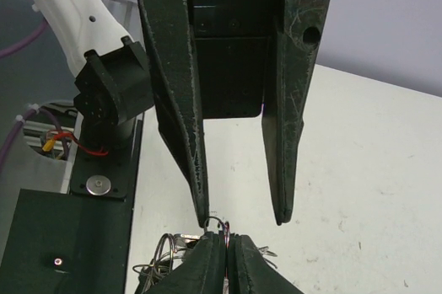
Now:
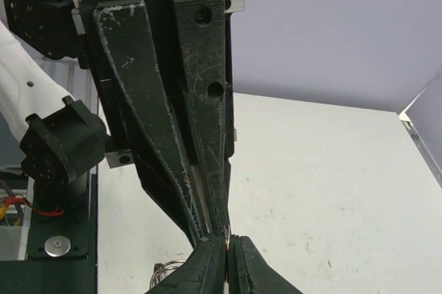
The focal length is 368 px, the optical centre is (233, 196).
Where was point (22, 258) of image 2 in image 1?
[64, 191]
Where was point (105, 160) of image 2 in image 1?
[152, 108]
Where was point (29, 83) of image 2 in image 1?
[92, 18]
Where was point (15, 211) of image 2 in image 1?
[61, 147]
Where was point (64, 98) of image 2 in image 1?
[123, 38]
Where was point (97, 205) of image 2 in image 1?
[140, 151]
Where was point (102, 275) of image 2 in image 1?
[137, 220]
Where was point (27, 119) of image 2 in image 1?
[85, 54]
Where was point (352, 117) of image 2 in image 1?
[407, 99]
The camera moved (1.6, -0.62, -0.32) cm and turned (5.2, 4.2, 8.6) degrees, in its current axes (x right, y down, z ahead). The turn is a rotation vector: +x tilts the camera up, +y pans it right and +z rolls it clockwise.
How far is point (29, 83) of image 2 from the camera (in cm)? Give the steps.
Same point in image 1: (92, 18)
Lens distortion: small
Without the rotation = (92, 18) rotated by (-5.2, -4.2, -8.6) degrees = (43, 77)
Parallax in x = 43 - 29 = 14 px
Pixels from centre = 43 - 233 = -190 px
Depth = (focal length × move right - pixels from centre × move ahead) / parallax = (368 × 1.6 - (-190) × (-0.32)) / 14 = (588.8 - 60.8) / 14 = 528 / 14 = 37.7 cm
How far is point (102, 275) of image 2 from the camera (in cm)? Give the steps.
Same point in image 1: (137, 220)
Lens distortion: small
Without the rotation = (137, 220) rotated by (-5.2, -4.2, -8.6) degrees = (114, 271)
Parallax in x = 114 - 102 = 12 px
Pixels from centre = 114 - 233 = -119 px
Depth = (focal length × move right - pixels from centre × move ahead) / parallax = (368 × 1.6 - (-119) × (-0.32)) / 12 = (588.8 - 38.08) / 12 = 550.72 / 12 = 45.9 cm
